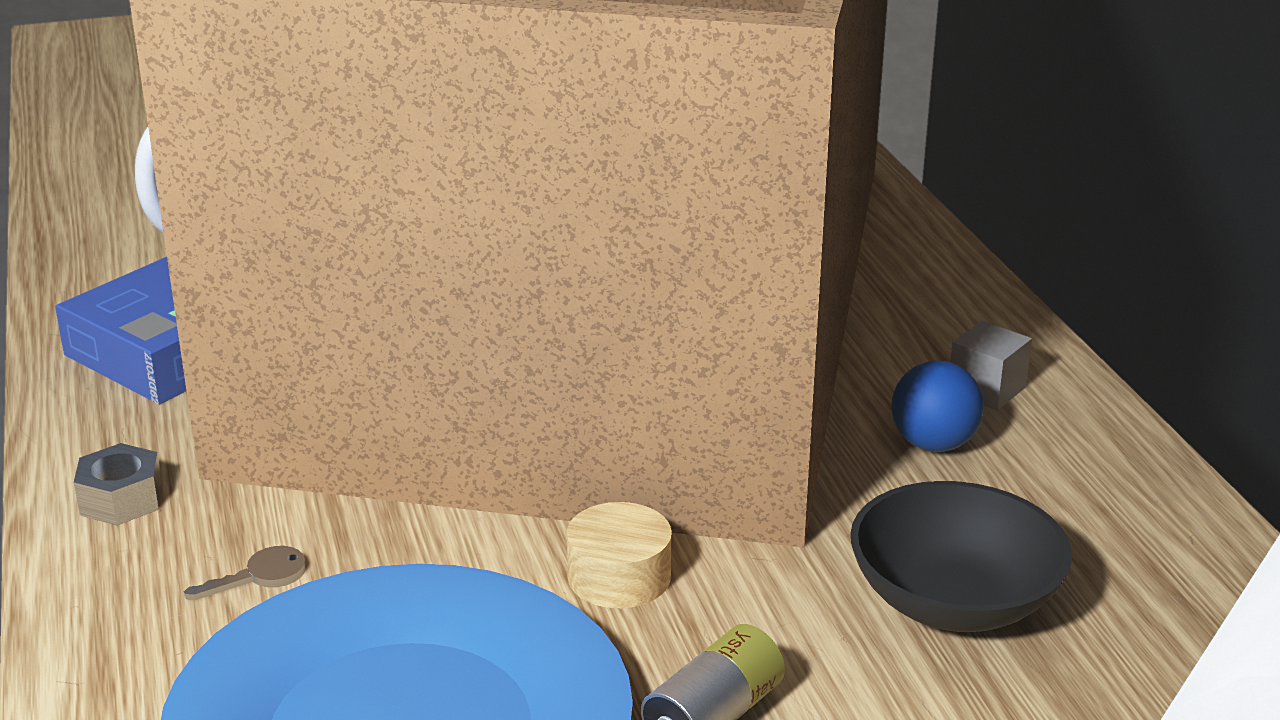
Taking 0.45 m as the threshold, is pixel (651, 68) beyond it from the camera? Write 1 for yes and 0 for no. 1
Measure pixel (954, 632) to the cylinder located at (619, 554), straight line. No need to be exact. around 0.13 m
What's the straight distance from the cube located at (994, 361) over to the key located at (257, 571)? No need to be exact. around 0.34 m
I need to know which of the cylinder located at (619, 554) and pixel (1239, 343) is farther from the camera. pixel (1239, 343)
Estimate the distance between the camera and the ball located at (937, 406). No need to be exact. around 0.77 m
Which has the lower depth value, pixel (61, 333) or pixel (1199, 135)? pixel (61, 333)
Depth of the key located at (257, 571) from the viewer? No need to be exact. around 0.71 m
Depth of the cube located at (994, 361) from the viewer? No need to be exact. around 0.81 m
